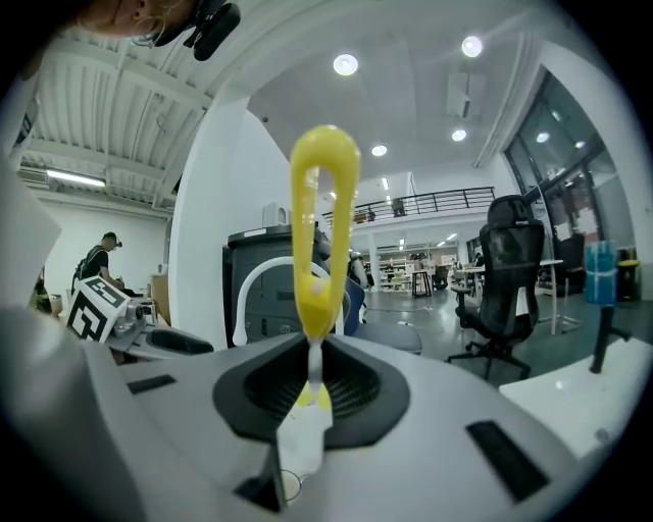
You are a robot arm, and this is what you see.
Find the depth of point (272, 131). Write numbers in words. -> Four hundred five centimetres.
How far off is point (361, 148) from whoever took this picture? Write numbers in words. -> Four hundred sixty-eight centimetres.
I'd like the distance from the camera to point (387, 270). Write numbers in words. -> Five hundred seventy-three centimetres.
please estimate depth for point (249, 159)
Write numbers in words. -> One hundred ninety-one centimetres.
